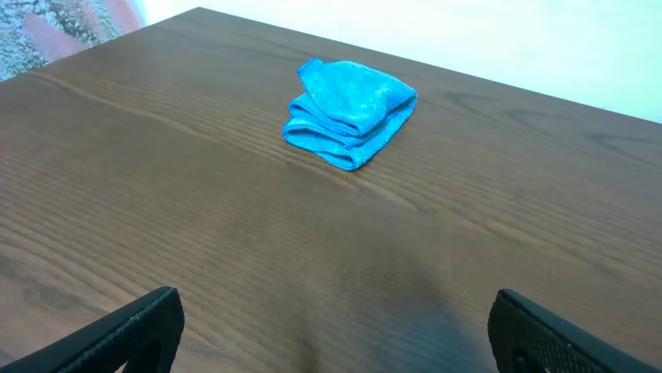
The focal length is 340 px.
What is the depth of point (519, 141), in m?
0.429
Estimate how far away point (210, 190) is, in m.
0.317
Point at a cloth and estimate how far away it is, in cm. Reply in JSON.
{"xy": [353, 109], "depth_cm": 37.3}
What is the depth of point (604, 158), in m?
0.420
